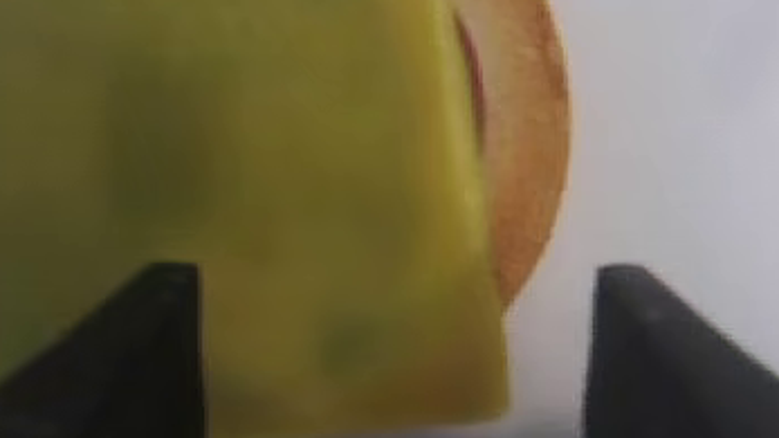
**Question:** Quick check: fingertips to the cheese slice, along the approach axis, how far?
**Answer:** approximately 0.030 m

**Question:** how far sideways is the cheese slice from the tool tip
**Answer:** left by 0.040 m

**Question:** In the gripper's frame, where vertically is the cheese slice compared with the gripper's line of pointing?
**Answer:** up by 0.023 m

